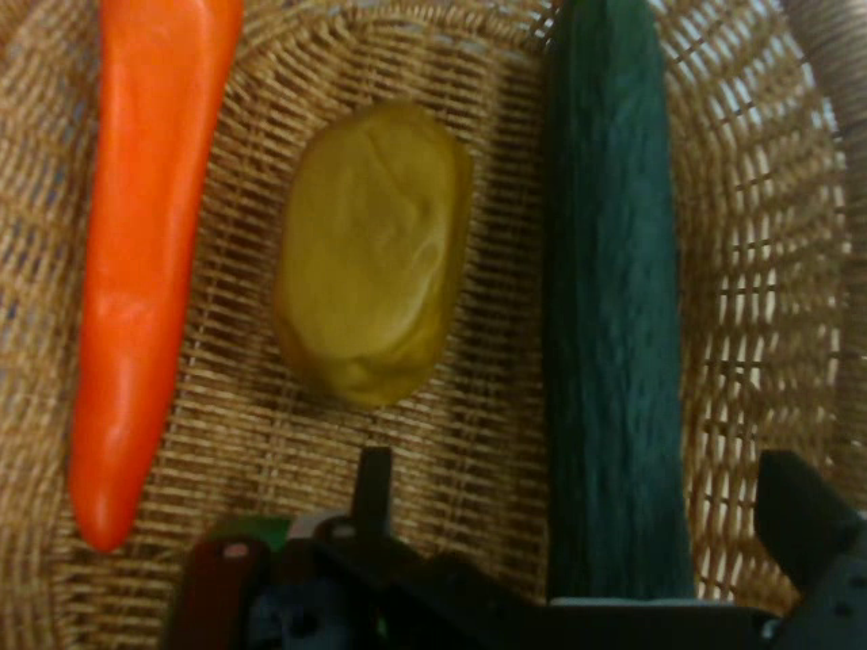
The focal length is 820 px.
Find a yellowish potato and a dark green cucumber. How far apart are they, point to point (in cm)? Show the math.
Yellowish potato: at (374, 249), depth ~ 21.6 cm
Dark green cucumber: at (611, 272), depth ~ 22.3 cm
Difference in the image plane ~ 6.4 cm
Depth difference = 22.3 - 21.6 = 0.7 cm
Total distance = sqrt(difference in the image plane**2 + depth difference**2) = sqrt(6.4**2 + 0.7**2) = 6.4 cm
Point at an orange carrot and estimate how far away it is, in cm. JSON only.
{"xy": [142, 244], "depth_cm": 22.8}
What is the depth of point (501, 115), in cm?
28.5
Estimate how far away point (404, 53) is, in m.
0.29
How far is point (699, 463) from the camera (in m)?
0.24
